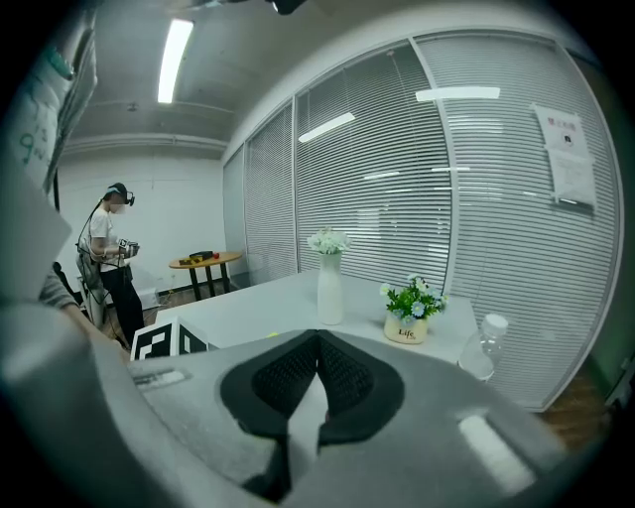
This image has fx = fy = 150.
### Farther one, the spot at column 218, row 152 or the spot at column 425, row 170?
The spot at column 218, row 152.

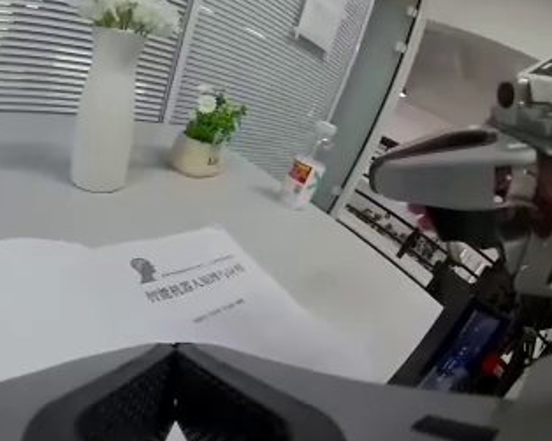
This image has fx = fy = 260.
### Farther one, the spot at column 417, row 201 or the spot at column 220, row 188?
The spot at column 220, row 188.

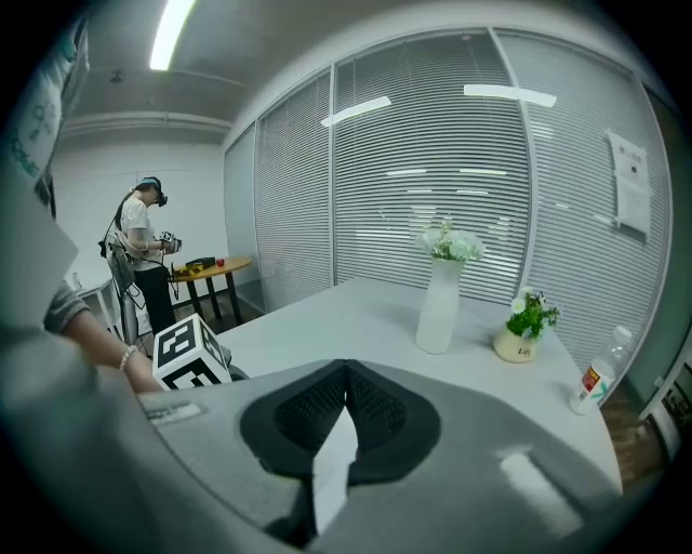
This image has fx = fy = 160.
### Farther one, the spot at column 283, row 385 or the spot at column 213, row 306?
The spot at column 213, row 306.

